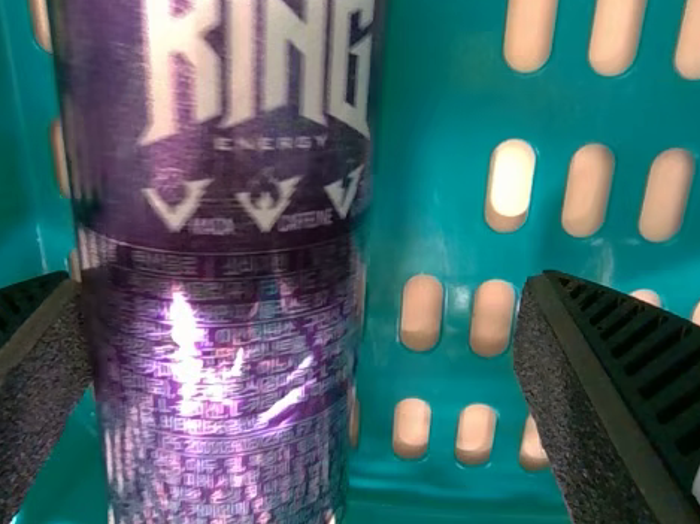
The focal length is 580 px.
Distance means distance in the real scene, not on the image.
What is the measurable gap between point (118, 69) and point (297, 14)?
27 millimetres

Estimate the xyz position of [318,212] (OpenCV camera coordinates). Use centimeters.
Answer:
(-0.5, -0.8, 9.5)

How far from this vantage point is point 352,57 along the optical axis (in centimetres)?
8.9

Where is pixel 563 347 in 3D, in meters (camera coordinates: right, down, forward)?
(0.034, 0.014, 0.094)

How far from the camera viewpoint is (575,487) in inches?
3.56

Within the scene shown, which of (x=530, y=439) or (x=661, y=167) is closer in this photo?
(x=661, y=167)

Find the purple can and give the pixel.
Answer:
(227, 412)

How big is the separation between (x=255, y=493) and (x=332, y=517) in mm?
24

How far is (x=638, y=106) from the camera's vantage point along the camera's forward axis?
126mm

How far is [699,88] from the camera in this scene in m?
0.124

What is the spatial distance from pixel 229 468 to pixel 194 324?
1.12 inches

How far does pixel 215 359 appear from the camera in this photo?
9.7 centimetres

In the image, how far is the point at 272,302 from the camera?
96 millimetres

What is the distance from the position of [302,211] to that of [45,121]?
86 millimetres

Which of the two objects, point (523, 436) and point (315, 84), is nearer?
point (315, 84)

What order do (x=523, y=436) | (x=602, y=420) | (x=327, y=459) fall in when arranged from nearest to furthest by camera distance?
(x=602, y=420), (x=327, y=459), (x=523, y=436)

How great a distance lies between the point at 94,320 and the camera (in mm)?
101

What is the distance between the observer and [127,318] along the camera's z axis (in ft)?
0.314
